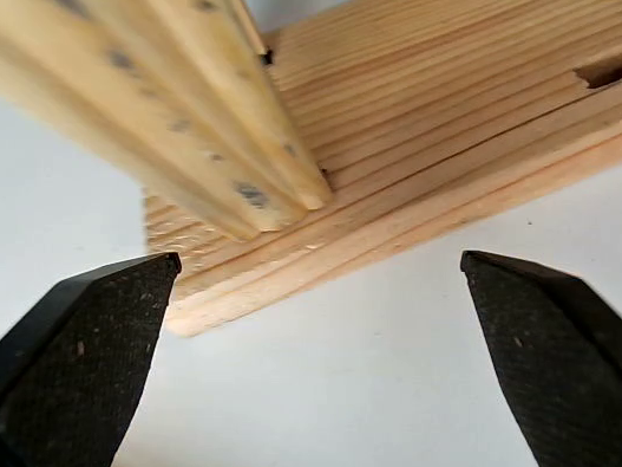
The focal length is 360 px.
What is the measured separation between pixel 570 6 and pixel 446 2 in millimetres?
57

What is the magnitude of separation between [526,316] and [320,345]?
0.074 m

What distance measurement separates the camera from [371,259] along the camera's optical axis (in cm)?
14.1

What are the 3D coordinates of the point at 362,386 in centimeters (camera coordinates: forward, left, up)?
(11.8, -1.7, -5.1)

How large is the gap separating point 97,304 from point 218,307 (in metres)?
0.072

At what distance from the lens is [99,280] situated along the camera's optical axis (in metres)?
0.067

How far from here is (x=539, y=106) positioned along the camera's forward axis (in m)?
0.140

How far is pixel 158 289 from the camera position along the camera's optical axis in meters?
0.089

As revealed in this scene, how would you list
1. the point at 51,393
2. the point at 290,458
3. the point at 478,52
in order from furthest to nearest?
1. the point at 478,52
2. the point at 290,458
3. the point at 51,393

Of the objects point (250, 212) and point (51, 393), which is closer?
point (51, 393)

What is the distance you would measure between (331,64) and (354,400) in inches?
5.97

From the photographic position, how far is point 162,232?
141mm

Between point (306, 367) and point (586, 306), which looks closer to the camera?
point (586, 306)

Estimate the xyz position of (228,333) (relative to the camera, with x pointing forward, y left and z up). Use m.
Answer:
(0.138, 0.032, -0.039)

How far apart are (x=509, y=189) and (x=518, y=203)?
0.014 metres

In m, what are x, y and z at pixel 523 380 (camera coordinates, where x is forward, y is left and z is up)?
(0.071, -0.042, -0.029)

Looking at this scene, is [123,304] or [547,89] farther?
[547,89]

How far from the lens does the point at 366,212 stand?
129 mm

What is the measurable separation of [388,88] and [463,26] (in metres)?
0.055

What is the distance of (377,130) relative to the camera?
14.9 cm

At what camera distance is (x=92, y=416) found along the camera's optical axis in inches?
2.42

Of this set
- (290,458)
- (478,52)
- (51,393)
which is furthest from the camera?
(478,52)

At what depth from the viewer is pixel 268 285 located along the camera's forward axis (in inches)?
5.27
